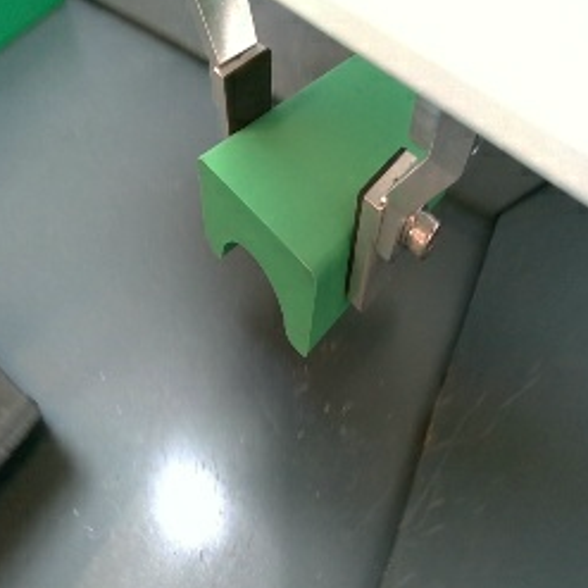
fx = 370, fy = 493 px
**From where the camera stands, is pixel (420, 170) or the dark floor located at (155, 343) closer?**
pixel (420, 170)

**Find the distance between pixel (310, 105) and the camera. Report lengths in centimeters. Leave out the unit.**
15.6

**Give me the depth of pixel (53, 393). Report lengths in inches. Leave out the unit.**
6.4

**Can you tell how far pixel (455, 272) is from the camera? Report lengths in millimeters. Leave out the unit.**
210

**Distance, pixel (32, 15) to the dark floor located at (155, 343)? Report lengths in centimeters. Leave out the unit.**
28.1

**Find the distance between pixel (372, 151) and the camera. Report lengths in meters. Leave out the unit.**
0.143

